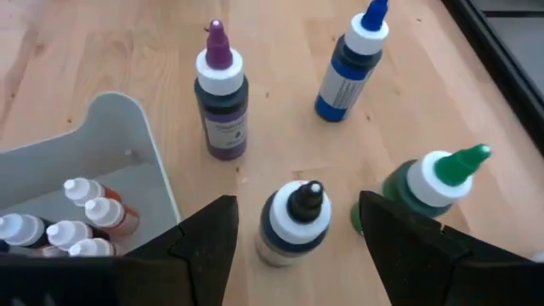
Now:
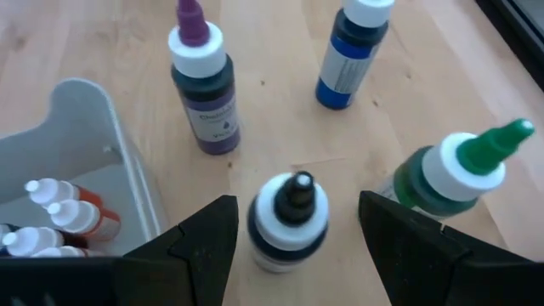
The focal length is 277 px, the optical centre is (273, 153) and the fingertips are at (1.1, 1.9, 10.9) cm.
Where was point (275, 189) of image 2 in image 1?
[290, 193]
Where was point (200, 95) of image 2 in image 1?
[217, 109]
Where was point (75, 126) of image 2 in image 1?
[105, 132]
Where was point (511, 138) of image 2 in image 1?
[474, 158]
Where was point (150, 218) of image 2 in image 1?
[177, 215]
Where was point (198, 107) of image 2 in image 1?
[215, 119]
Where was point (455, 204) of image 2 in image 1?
[434, 209]
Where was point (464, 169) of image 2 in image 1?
[440, 181]
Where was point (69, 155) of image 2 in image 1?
[95, 158]
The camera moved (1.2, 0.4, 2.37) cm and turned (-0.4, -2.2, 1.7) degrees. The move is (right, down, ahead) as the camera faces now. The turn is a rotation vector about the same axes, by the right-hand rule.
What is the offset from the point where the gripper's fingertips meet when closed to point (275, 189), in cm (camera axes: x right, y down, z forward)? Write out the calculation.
In image 1: (290, 193)
Lens distortion: small
With the camera's turn undone = (290, 193) rotated by (0.4, 2.2, -1.7) degrees = (302, 190)
Disparity in x = 302 - 275 = 27 px
Pixels from centre = 302 - 273 = 29 px
Depth = (focal length * move right - pixels from centre * move ahead) / disparity = (277 * 1.2 - 29 * 2.37) / 27 = (332.4 - 68.73) / 27 = 263.67 / 27 = 9.8 cm
Right of the camera = (x - centre x) * depth / focal length = (275 - 273) * 9.8 / 277 = 0.1 cm
Down from the camera = (y - centre y) * depth / focal length = (189 - 153) * 9.8 / 277 = 1.3 cm
From the fingertips = (right, down, depth) - fingertips = (0.1, 1.3, 9.8) - (1.1, 1.9, 10.9) = (-1.0, -0.6, -1.1) cm
Between the fingers? yes
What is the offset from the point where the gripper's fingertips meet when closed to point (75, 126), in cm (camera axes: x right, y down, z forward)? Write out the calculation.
In image 1: (105, 132)
Lens distortion: small
With the camera's turn undone = (105, 132) rotated by (0.4, 2.2, -1.7) degrees = (119, 135)
Disparity in x = 119 - 75 = 44 px
Pixels from centre = 119 - 273 = -154 px
Depth = (focal length * move right - pixels from centre * move ahead) / disparity = (277 * 1.2 - (-154) * 2.37) / 44 = (332.4 - (-364.98)) / 44 = 697.38 / 44 = 15.8 cm
Right of the camera ≈ -11.5 cm
Down from the camera ≈ -1.6 cm
From the fingertips = (right, down, depth) - fingertips = (-11.5, -1.6, 15.8) - (1.1, 1.9, 10.9) = (-12.6, -3.5, 4.9) cm
Between the fingers? no
